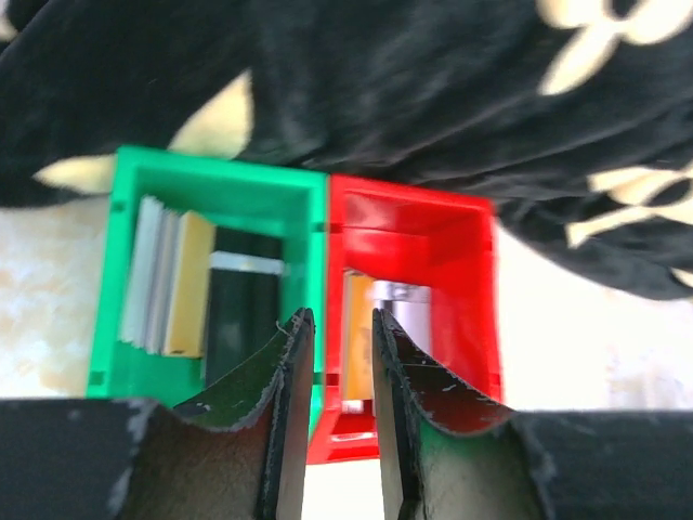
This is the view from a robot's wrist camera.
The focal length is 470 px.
[request] What's the spatial distance between pixel (444,267) and pixel (16,338)? Give it in cm. Digits only.
[reply] 29.2
[request] depth of pixel (16,338)
Give it in cm. Digits only.
[reply] 28.3
[request] What's the depth of pixel (5,183) in this frame? Give it in cm. Digits only.
[reply] 25.6
